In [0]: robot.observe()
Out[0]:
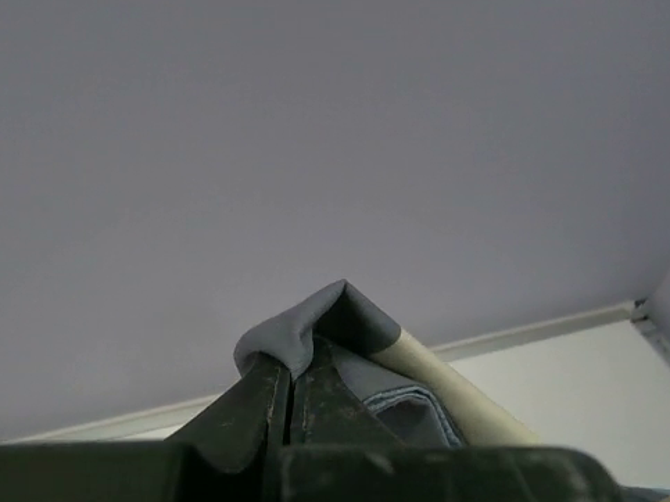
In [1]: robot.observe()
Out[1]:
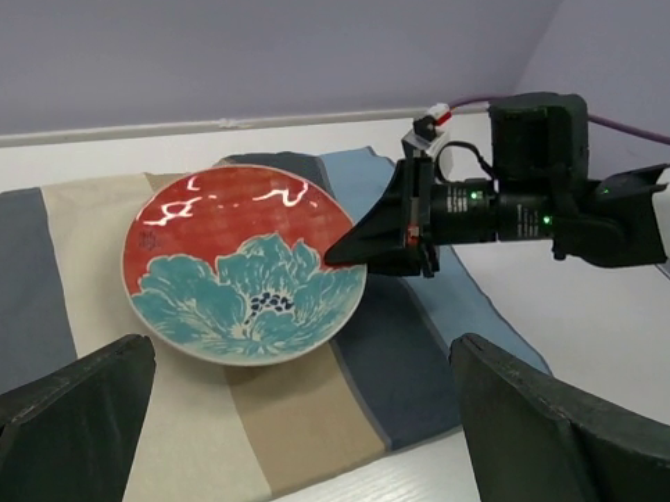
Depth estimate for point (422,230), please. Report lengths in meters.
Its depth is about 0.463 meters.
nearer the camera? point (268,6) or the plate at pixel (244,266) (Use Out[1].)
Closer: the plate at pixel (244,266)
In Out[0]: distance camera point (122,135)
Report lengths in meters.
Estimated at 0.465 meters.
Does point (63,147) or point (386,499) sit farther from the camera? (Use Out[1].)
The farther one is point (63,147).
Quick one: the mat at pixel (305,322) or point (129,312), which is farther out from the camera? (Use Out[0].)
That would be point (129,312).
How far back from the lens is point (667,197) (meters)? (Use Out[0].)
Roughly 0.753 meters.
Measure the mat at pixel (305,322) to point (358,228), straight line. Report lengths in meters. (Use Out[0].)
It comes to 0.495 meters.
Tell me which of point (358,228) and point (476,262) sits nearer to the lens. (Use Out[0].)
Looks like point (358,228).
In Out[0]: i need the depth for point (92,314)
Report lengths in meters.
Around 0.596 meters.
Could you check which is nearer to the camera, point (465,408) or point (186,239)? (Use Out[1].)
Point (465,408) is closer to the camera.
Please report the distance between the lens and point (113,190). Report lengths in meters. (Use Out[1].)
About 0.588 meters from the camera.
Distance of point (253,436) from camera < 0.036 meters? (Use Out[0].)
No
